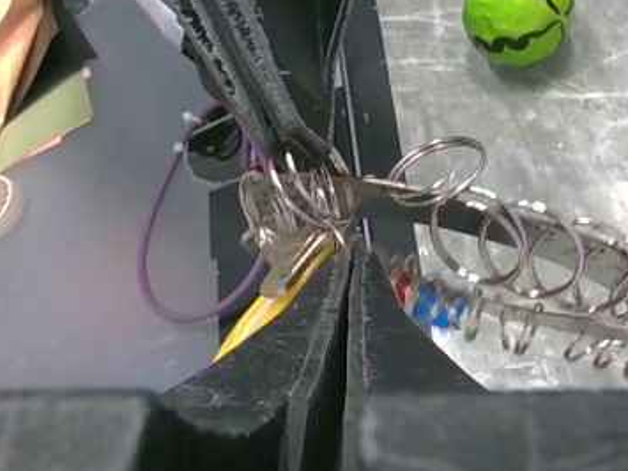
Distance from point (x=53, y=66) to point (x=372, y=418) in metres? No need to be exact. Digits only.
0.80

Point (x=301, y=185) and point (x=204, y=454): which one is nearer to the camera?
point (x=204, y=454)

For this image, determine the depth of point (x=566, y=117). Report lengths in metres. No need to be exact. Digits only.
0.50

